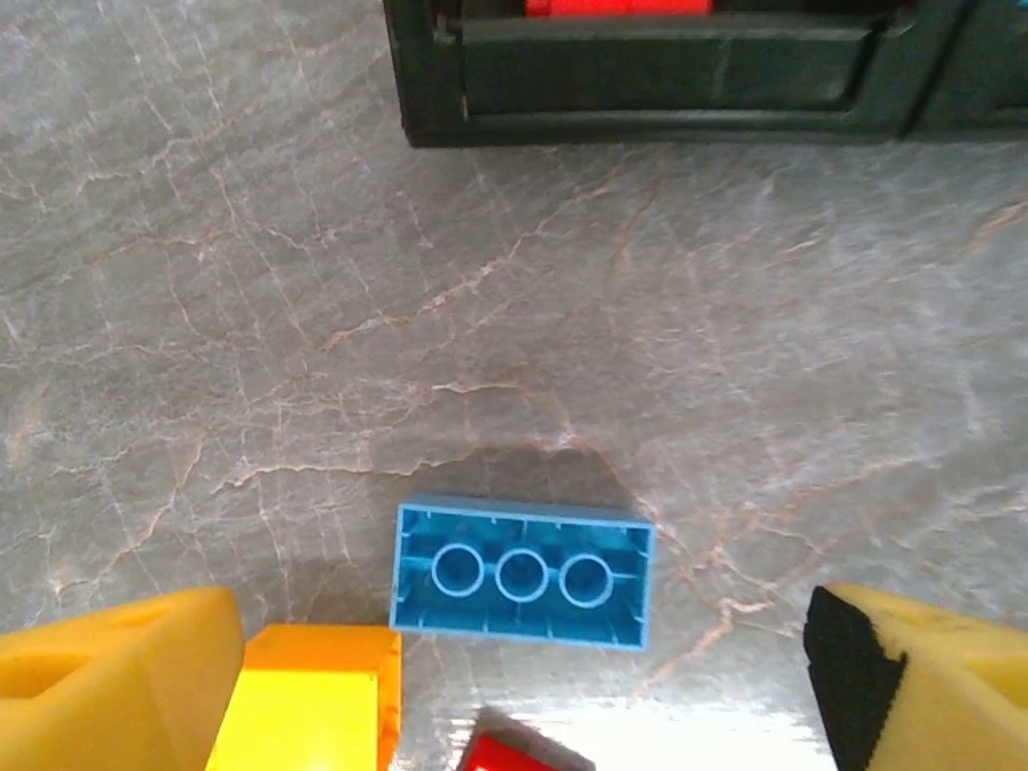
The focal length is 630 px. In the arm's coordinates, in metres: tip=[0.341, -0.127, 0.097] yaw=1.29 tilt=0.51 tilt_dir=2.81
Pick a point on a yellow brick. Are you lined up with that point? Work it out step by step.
Yellow brick: pixel (315, 699)
Going straight down, the gripper lands at: (509, 537)
Error right in the image ≈ -0.046 m
Error up in the image ≈ -0.034 m
Image right, in the arm's axes = (cos(yaw), sin(yaw)) = (cos(1.29), sin(1.29)) = (0.277, 0.961)
Image up, in the arm's axes = (-sin(yaw), cos(yaw)) = (-0.961, 0.277)
Move = error right × image right + error up × image up = -0.046 × (0.277, 0.961) + (-0.034) × (-0.961, 0.277) = (0.020, -0.054) m
Goal = tip + move = (0.341, -0.127) + (0.020, -0.054) = (0.361, -0.181) m
Length of the move = √(0.020² + (-0.054)²) = 0.058 m
Lined up (within 0.02 m)? 0.058 ≥ 0.02, so no
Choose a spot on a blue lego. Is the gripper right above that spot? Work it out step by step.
Blue lego: pixel (498, 569)
Going straight down, the gripper lands at: (509, 537)
Error right in the image ≈ -0.003 m
Error up in the image ≈ -0.007 m
Image right, in the arm's axes = (cos(yaw), sin(yaw)) = (cos(1.29), sin(1.29)) = (0.277, 0.961)
Image up, in the arm's axes = (-sin(yaw), cos(yaw)) = (-0.961, 0.277)
Move = error right × image right + error up × image up = -0.003 × (0.277, 0.961) + (-0.007) × (-0.961, 0.277) = (0.006, -0.005) m
Goal = tip + move = (0.341, -0.127) + (0.006, -0.005) = (0.347, -0.132) m
Length of the move = √(0.006² + (-0.005)²) = 0.008 m
Lined up (within 0.02 m)? 0.008 < 0.02, so yes
